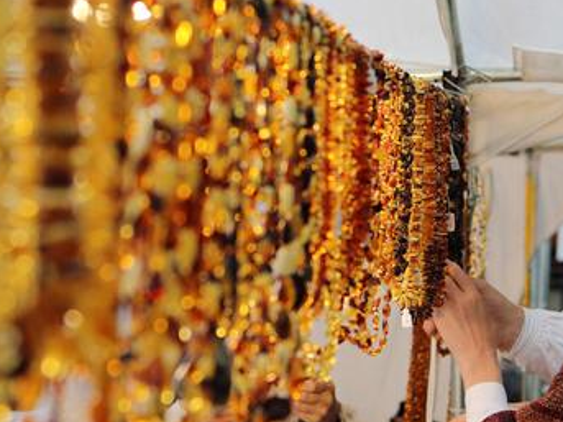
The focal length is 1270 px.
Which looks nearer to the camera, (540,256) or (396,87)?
(396,87)

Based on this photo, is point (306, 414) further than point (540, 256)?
No

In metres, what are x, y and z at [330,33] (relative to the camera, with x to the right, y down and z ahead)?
(0.07, -0.26, 1.87)

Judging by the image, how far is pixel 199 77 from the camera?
1.37 m

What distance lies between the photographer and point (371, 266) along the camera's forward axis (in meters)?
2.22

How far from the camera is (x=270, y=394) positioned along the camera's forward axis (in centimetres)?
167

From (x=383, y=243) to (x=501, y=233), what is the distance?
4.26 m

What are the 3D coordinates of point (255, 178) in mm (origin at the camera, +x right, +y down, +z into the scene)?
(-32, -40, 1564)

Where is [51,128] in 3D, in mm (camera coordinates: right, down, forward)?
(-184, -66, 1034)

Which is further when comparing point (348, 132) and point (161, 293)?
point (348, 132)

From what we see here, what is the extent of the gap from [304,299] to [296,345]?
0.12 metres

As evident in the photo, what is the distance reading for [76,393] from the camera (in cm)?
133

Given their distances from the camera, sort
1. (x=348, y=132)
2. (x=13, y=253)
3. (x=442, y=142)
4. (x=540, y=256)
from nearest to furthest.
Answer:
(x=13, y=253)
(x=348, y=132)
(x=442, y=142)
(x=540, y=256)

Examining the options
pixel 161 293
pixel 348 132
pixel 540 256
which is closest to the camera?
pixel 161 293

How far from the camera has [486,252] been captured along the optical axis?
6.25 m

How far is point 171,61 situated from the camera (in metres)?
1.29

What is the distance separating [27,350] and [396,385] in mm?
6088

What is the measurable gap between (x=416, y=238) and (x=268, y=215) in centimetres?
93

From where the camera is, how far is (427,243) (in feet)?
8.33

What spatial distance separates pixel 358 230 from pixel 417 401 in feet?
5.89

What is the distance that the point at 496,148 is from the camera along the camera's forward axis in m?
4.08

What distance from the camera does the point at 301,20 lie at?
174 centimetres

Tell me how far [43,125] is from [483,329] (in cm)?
182
